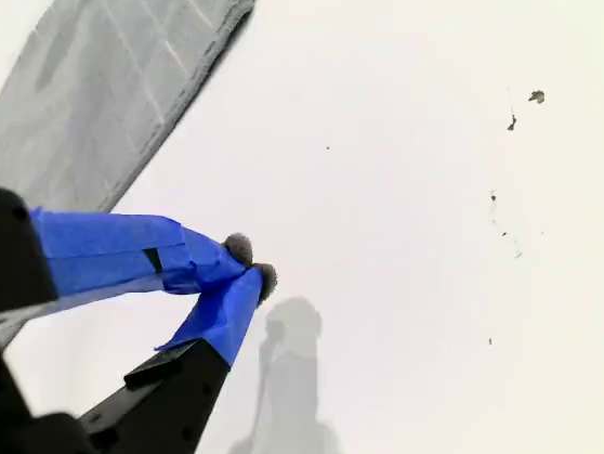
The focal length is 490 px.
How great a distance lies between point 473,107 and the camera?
0.138 meters

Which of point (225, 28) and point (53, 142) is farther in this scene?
point (53, 142)

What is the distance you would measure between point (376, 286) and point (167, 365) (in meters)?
0.068

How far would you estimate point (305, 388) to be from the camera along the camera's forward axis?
0.478 ft

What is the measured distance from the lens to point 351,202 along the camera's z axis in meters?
0.157

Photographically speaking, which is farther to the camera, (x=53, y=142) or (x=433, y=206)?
(x=53, y=142)

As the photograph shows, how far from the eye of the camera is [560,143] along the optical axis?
4.72 inches

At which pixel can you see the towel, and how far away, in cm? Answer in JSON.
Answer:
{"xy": [116, 72], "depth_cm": 30.4}

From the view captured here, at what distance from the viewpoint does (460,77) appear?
0.474 ft

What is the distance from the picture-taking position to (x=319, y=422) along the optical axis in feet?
0.456

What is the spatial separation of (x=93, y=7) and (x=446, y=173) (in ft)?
1.100

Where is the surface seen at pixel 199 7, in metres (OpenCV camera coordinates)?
(-0.055, -0.118, 0.262)

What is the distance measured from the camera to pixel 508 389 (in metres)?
0.111

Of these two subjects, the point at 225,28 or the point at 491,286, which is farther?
the point at 225,28

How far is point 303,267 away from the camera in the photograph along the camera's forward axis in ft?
0.529

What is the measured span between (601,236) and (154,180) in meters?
0.197

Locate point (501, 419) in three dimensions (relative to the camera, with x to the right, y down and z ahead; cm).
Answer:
(4.4, 4.3, 11.0)

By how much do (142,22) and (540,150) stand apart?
26.1cm
